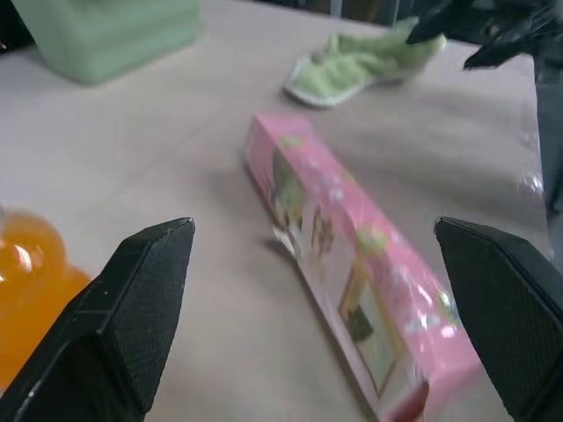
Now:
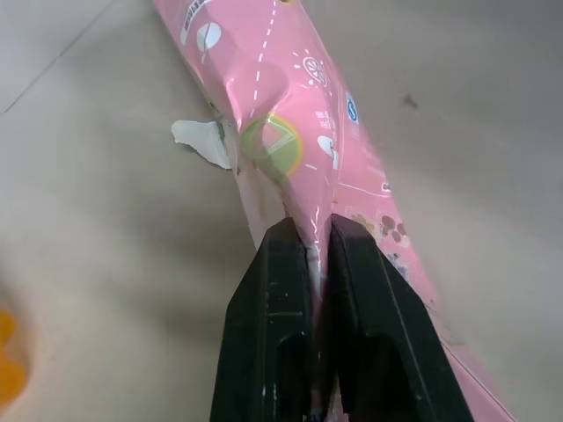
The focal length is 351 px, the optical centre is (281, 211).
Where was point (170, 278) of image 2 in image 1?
[208, 297]
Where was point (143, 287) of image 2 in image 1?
[192, 303]
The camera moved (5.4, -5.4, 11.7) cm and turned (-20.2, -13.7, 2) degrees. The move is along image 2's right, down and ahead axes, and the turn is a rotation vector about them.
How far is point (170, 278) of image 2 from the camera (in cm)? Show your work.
Match in image 1: (208, 297)
Lens distortion: small
Without the rotation = (208, 297) rotated by (20.2, 13.7, -2) degrees = (295, 171)
Parallax in x = 295 - 170 = 125 px
Pixels from centre = 295 - 281 = 14 px
Depth = (focal length * move right - pixels from centre * move ahead) / parallax = (351 * 5.4 - 14 * 11.7) / 125 = (1895.4 - 163.8) / 125 = 1731.6 / 125 = 13.9 cm
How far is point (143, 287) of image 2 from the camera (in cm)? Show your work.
Match in image 1: (192, 303)
Lens distortion: small
Without the rotation = (192, 303) rotated by (20.2, 13.7, -2) degrees = (281, 177)
Parallax in x = 281 - 143 = 138 px
Pixels from centre = 281 - 281 = 0 px
Depth = (focal length * move right - pixels from centre * move ahead) / parallax = (351 * 5.4 - 0 * 11.7) / 138 = (1895.4 - 0) / 138 = 1895.4 / 138 = 13.7 cm
